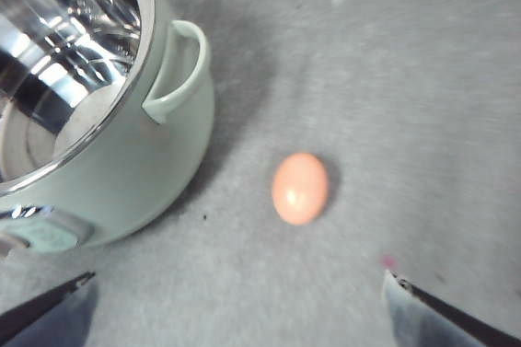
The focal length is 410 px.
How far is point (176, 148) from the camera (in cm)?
32.2
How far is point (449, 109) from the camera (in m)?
0.34
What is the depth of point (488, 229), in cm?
30.2
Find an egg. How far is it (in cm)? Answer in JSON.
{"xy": [299, 187], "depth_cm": 31.8}
